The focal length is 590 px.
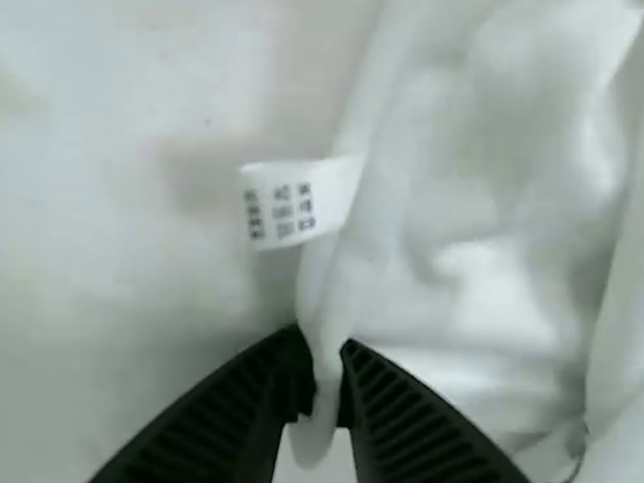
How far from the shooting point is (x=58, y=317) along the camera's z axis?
117mm

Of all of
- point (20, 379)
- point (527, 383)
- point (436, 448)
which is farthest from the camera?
point (527, 383)

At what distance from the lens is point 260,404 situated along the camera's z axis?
10.6 centimetres

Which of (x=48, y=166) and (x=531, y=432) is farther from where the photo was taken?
(x=531, y=432)

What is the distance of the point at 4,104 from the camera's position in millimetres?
97

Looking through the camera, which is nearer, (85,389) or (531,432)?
(85,389)

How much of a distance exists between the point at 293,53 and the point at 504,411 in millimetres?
117

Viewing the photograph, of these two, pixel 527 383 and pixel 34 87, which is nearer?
pixel 34 87

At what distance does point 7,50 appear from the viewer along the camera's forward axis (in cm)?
9.3

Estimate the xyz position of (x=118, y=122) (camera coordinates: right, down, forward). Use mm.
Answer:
(-33, -20, 100)

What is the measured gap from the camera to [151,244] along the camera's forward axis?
0.367 feet

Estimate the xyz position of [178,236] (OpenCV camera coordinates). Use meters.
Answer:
(-0.026, -0.001, 0.112)

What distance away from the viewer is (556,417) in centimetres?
17.0

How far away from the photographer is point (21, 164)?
0.102 m

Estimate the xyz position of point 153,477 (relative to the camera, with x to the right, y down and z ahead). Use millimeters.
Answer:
(-25, 35, 88)

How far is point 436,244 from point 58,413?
0.090 metres

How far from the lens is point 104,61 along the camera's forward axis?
9.5cm

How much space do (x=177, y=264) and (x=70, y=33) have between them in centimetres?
4.3

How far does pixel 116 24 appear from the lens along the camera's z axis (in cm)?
9.3

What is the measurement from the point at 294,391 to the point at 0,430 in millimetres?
63

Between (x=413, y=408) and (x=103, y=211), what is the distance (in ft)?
0.214

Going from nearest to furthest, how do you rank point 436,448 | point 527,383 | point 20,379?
point 436,448
point 20,379
point 527,383
